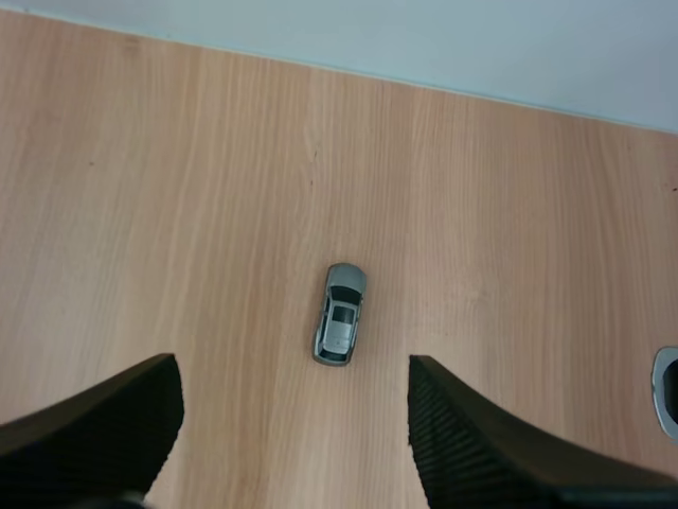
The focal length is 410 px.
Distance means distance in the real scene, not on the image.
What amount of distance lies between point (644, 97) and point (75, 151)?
42.7 cm

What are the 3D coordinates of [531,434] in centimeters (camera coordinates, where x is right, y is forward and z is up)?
(3.3, 7.1, -3.1)

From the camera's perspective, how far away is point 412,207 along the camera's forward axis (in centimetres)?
30.9

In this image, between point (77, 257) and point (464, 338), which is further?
point (464, 338)

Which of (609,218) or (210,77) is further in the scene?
(609,218)

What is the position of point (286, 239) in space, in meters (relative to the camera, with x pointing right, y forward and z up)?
(-0.039, 0.288, 0.014)

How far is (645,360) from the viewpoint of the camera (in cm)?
31.6

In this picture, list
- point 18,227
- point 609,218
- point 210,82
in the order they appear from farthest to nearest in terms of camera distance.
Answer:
point 609,218 > point 210,82 > point 18,227

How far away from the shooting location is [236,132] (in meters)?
0.30

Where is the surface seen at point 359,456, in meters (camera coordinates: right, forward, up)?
(0.012, 0.267, -0.129)

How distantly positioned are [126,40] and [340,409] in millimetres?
304

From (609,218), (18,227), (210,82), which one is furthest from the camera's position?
(609,218)

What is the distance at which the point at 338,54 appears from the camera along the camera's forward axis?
12.02 inches

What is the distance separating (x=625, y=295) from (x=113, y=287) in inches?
14.90

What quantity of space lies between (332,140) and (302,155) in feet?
0.09

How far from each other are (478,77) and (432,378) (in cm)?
29.2

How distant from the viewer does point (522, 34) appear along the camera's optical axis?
26.9 centimetres

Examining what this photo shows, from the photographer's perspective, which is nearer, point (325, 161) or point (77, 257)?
point (77, 257)

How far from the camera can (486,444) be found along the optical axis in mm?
68

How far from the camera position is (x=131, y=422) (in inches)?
3.56

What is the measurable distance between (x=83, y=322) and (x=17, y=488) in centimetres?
22.3

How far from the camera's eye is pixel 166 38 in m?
0.30

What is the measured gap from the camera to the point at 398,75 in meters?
0.33
